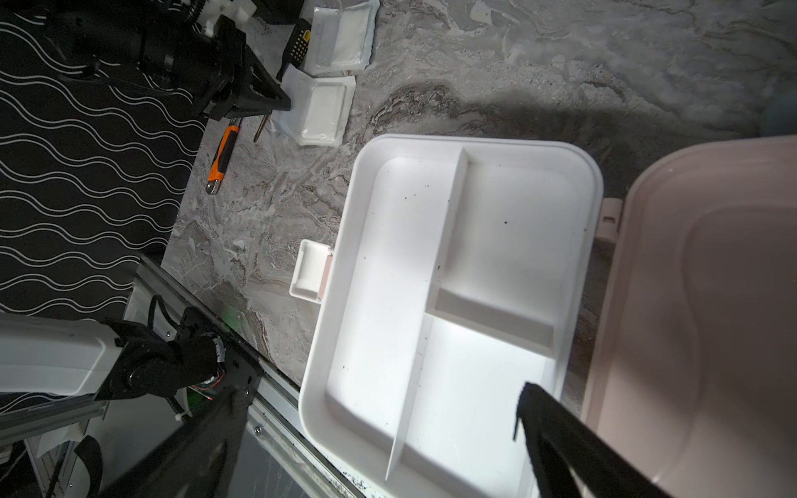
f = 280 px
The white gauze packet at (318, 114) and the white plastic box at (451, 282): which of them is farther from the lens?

white gauze packet

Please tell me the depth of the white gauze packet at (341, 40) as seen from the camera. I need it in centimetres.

41.1

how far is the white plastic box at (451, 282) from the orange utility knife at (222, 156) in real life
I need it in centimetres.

47.3

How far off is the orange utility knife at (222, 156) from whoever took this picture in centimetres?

48.8

